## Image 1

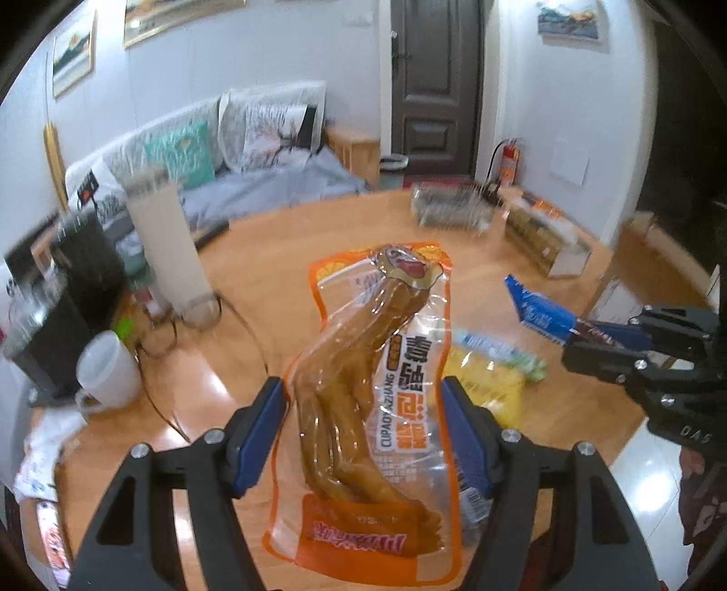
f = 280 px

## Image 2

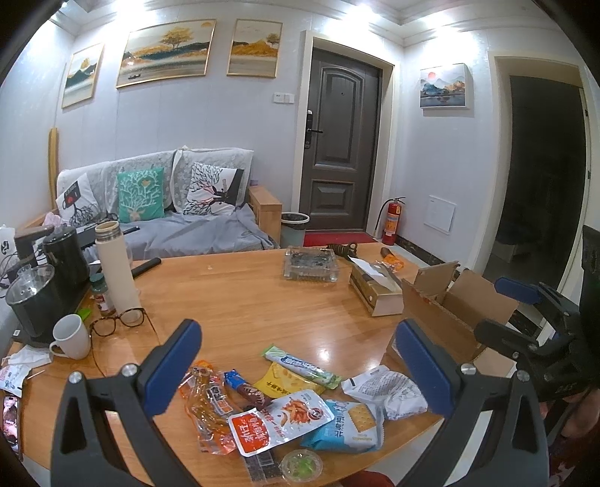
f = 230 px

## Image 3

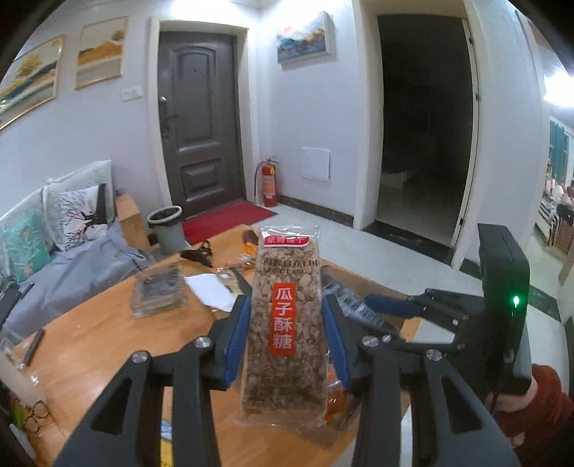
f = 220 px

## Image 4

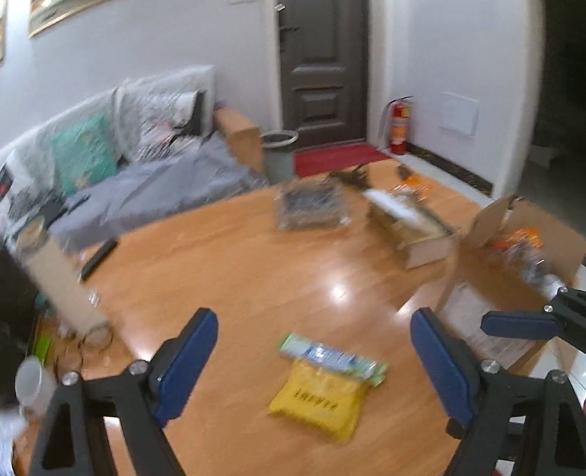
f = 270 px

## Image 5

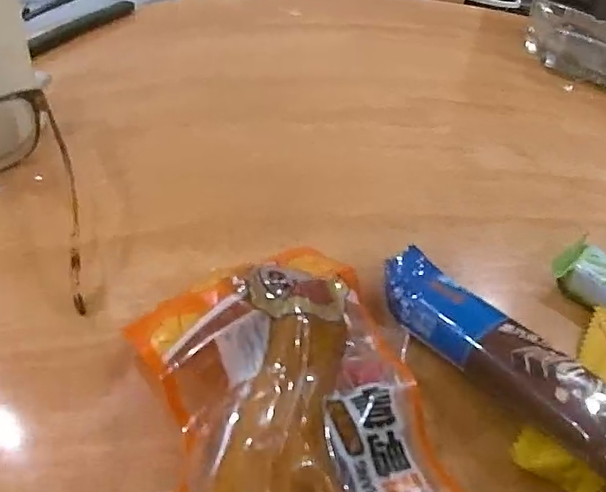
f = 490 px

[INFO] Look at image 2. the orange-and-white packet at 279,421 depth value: 9.0 in
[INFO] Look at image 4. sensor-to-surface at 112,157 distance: 48.9 in
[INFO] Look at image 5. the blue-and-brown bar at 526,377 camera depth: 4.7 in
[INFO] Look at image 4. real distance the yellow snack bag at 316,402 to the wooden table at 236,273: 10.7 in
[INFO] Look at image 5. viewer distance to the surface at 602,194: 9.2 in
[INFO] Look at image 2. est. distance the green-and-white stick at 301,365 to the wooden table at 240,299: 9.4 in
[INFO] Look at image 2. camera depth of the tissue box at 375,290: 19.1 in
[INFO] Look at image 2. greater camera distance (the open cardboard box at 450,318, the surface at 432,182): the surface at 432,182
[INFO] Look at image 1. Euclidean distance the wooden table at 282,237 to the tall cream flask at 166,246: 9.9 in
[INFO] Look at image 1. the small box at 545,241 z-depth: 15.0 in
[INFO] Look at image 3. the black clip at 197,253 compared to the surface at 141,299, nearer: the surface at 141,299
